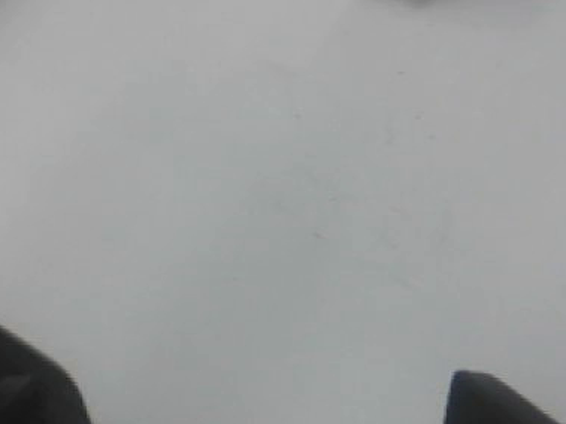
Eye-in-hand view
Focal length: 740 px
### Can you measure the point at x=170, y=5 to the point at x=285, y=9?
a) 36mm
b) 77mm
b

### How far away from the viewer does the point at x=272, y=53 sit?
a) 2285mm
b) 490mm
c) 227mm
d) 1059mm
b

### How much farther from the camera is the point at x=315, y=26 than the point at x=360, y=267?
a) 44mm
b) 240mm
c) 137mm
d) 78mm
d

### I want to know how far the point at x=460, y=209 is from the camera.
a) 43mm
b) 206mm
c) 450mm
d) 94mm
c

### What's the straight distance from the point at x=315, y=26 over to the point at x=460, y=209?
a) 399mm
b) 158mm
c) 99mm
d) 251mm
b

